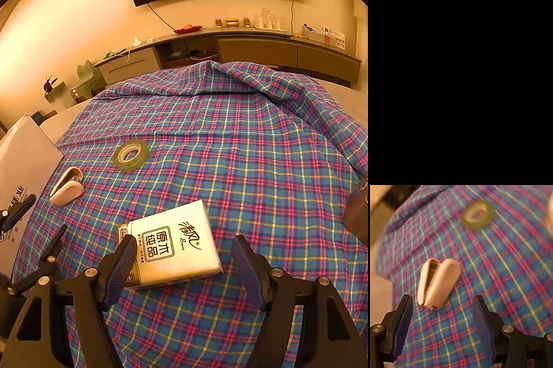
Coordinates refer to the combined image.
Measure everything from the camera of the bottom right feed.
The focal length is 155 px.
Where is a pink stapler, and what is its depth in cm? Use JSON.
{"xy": [439, 282], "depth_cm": 14.5}
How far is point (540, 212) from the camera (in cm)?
12.4
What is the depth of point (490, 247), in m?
0.150
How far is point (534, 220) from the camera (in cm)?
12.6
